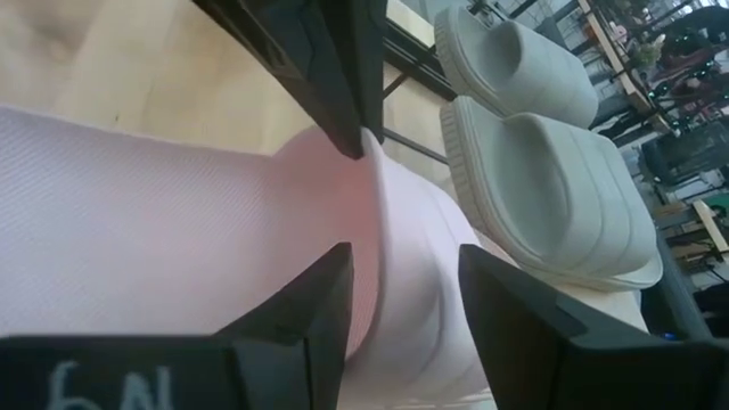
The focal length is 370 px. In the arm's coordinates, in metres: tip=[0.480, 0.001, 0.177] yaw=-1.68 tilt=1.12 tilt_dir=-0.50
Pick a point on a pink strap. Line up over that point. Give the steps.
Pink strap: at (416, 273)
Where the gripper would land: (399, 266)
Gap right in the picture ≈ 0.006 m
Gap up in the picture ≈ 0.000 m
Picture right, in the arm's axes = (cos(yaw), sin(yaw)) = (cos(-1.68), sin(-1.68)) = (-0.109, -0.994)
Picture up, in the arm's axes = (-sin(yaw), cos(yaw)) = (0.994, -0.109)
Move = gap right · picture right + gap up · picture up = 0.006 · (-0.109, -0.994) + 0.000 · (0.994, -0.109) = (-0.001, -0.006) m
Goal = tip + move = (0.480, 0.001) + (-0.001, -0.006) = (0.479, -0.005) m
Distance to move = √((-0.001)² + (-0.006)²) = 0.006 m
Lined up before the move (within 0.02 m)? 0.006 < 0.02, so yes
